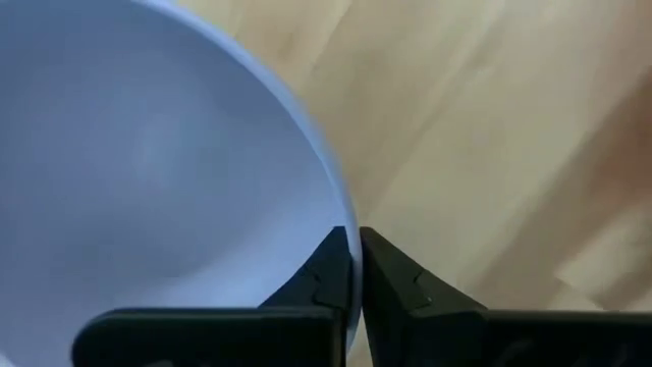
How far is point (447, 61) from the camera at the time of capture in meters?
0.16

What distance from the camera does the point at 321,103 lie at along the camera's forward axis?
173 mm

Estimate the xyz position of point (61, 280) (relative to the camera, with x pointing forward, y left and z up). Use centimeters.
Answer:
(11.5, 9.4, -3.3)

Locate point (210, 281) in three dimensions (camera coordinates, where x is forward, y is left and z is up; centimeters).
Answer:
(12.1, 4.3, -3.5)

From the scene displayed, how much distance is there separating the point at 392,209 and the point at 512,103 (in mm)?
80

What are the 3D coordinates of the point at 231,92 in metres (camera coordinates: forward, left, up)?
(0.094, 0.028, 0.027)

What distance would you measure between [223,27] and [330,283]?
0.502ft

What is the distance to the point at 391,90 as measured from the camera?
0.17 m

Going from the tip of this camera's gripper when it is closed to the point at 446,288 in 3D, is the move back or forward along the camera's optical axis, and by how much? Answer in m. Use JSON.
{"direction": "back", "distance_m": 0.045}

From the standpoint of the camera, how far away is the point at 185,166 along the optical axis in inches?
4.34

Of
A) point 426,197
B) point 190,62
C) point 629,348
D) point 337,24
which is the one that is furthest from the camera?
point 426,197

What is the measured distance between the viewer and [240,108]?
9.7 centimetres

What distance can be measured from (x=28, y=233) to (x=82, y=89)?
5.5 cm

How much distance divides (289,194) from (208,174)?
0.03 meters

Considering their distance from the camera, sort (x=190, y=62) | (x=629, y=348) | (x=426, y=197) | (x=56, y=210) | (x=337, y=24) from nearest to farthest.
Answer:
(x=629, y=348)
(x=190, y=62)
(x=56, y=210)
(x=337, y=24)
(x=426, y=197)

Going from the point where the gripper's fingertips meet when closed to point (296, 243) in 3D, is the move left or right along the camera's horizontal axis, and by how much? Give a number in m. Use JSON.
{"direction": "left", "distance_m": 0.020}

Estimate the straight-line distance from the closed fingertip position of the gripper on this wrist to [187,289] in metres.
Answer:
0.07

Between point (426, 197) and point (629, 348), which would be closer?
point (629, 348)

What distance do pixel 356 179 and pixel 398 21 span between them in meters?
0.08

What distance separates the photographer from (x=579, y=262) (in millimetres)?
178

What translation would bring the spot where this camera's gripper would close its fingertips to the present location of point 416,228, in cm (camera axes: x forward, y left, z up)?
(7.7, -4.0, -0.5)

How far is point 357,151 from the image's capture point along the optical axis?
0.18 meters

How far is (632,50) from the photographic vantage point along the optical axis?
14.5 centimetres

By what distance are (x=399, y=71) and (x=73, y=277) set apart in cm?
16.1

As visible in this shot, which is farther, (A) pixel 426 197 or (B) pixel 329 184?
(A) pixel 426 197

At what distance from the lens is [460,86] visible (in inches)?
6.30

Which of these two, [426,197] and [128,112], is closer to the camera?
[128,112]
